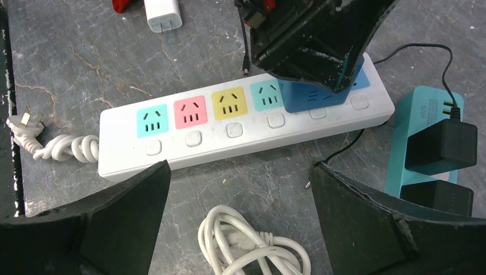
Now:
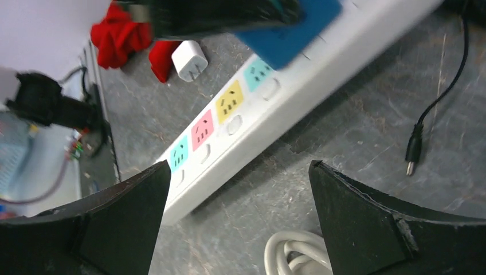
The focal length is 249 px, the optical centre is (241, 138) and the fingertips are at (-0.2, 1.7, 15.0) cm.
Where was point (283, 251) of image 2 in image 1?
[218, 220]
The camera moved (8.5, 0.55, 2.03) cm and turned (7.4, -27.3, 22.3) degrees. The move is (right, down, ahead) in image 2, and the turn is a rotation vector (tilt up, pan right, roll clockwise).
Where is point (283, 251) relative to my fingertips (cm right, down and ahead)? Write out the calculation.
Same point in image 1: (218, 220)
Lens distortion: small
Corrected for the turn = (218, 220) rotated by (-7.4, 27.3, -22.3) degrees = (389, 246)
Shift in x = 389 - 283 = 106 px
Pixels from centre = 389 - 241 = 148 px
Depth = (focal length * move right - pixels from centre * move ahead) / shift = (249 * 8.5 - 148 * 2.03) / 106 = (2116.5 - 300.44) / 106 = 1816.06 / 106 = 17.1 cm
Right of the camera = (x - centre x) * depth / focal length = (283 - 241) * 17.1 / 249 = 2.9 cm
Down from the camera = (y - centre y) * depth / focal length = (251 - 138) * 17.1 / 249 = 7.8 cm
Offset = (right, down, depth) - fingertips = (2.9, 7.8, 17.1) - (-0.2, 1.7, 15.0) = (3.1, 6.1, 2.1) cm
Between the fingers? no
